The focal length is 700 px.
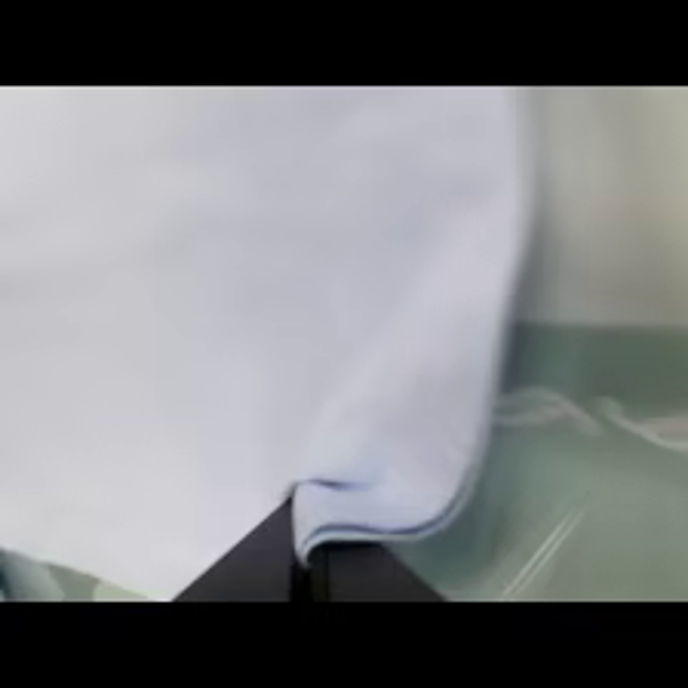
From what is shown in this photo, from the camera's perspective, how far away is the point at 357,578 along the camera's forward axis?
142mm

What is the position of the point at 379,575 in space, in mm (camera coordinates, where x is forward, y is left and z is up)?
(142, -16, -39)

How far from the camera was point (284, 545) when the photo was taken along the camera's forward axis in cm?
16.0

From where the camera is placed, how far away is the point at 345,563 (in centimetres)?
15.0

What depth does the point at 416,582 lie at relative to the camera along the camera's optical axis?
140 millimetres

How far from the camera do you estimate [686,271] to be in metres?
0.12

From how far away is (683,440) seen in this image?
139mm

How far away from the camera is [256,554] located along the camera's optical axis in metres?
0.15

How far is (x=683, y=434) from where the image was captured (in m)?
0.14

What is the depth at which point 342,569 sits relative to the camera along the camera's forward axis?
0.483 ft
